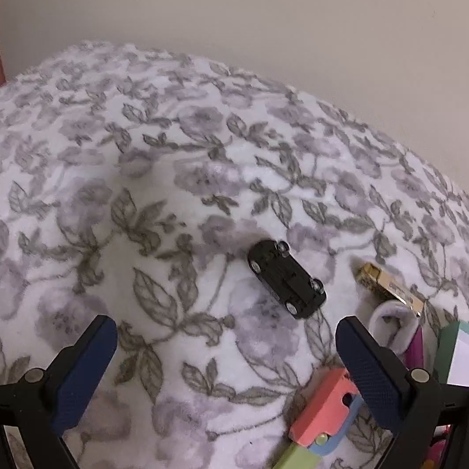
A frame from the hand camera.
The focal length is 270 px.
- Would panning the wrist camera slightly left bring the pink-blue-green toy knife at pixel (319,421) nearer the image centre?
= no
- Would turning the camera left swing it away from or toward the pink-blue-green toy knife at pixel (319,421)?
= away from
